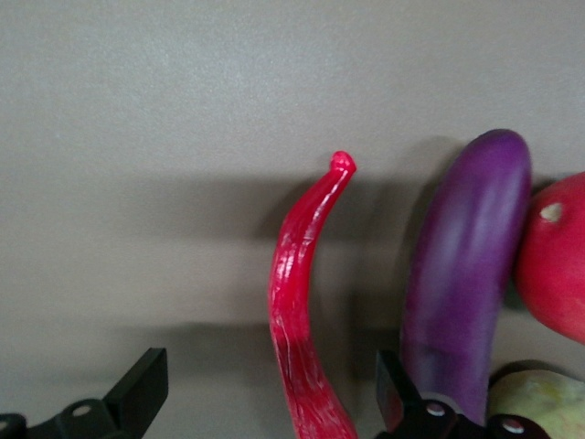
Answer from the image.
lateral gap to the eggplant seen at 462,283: 7.5 cm right
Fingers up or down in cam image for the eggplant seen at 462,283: up
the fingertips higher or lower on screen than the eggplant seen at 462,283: lower
